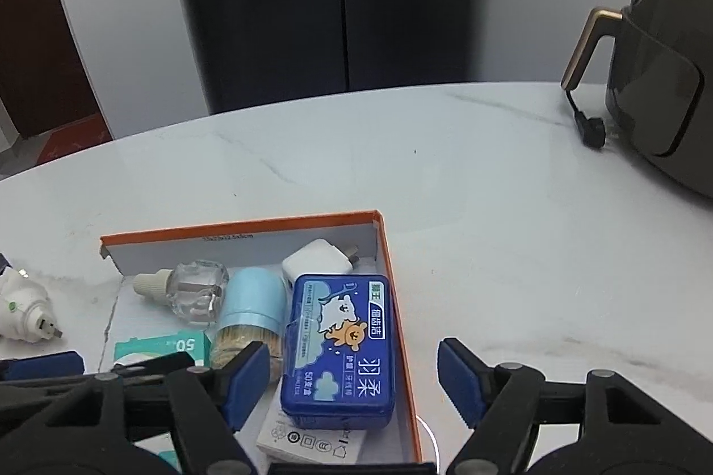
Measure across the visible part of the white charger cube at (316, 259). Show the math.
Real span: about 4.6 cm
Endpoints: (282, 266), (344, 254)
Span in pixels = sqrt((344 - 282)^2 + (266 - 254)^2) = 63 px
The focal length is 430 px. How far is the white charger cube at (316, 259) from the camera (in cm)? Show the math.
Distance from the camera = focal length * real span / span in pixels = 430 * 4.6 / 63 = 31.4 cm
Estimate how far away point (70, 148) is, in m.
1.79
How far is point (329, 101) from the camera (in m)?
0.51
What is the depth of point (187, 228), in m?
0.31
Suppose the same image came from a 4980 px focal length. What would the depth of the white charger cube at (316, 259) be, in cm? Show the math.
Distance from the camera = focal length * real span / span in pixels = 4980 * 4.6 / 63 = 363.6 cm
